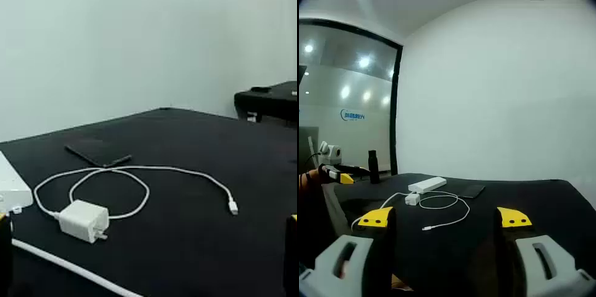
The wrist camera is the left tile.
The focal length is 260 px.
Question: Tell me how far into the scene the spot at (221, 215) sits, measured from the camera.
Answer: Around 33 cm.

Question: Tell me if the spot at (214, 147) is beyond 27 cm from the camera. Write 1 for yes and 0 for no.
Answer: 1

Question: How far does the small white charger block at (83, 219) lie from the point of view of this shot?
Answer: Looks like 28 cm.

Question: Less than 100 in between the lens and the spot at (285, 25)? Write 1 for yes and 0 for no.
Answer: 1

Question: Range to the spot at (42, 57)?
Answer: The depth is 63 cm.

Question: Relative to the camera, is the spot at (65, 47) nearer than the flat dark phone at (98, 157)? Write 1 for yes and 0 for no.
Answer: 0

